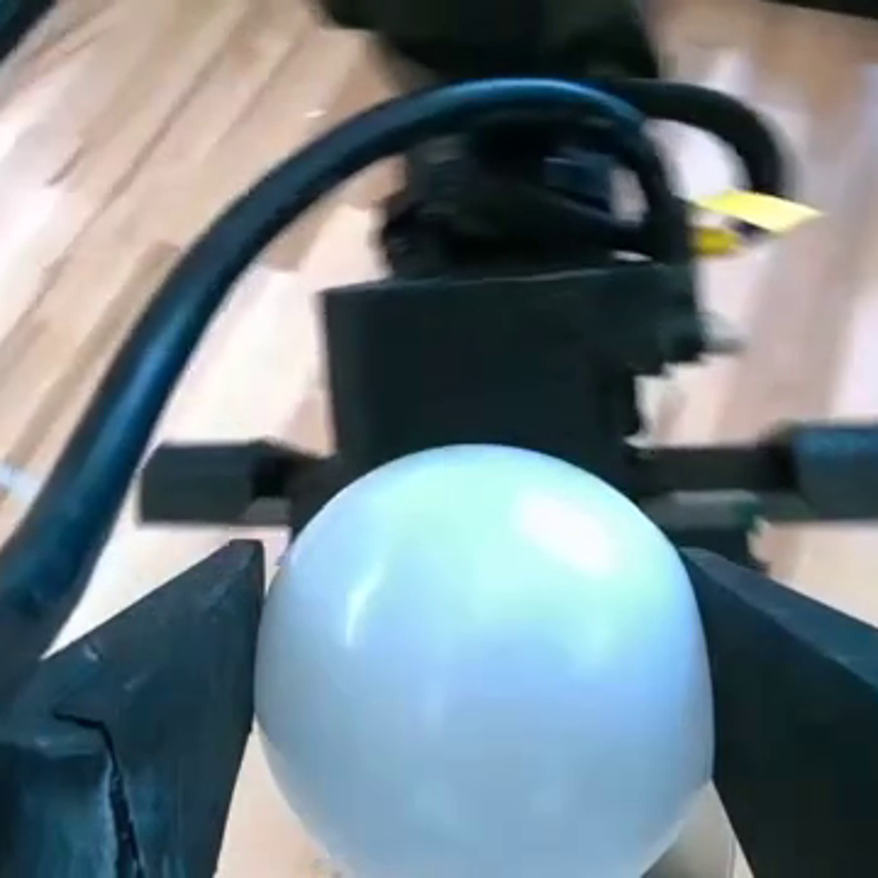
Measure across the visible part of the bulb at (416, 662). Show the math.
Actual size ≈ 5.2 cm
Edge pixels: (259, 662), (706, 662)
Size in pixels = 706 − 259 = 447 px
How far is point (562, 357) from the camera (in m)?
0.14
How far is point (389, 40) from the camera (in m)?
0.17
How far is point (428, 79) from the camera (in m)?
0.17
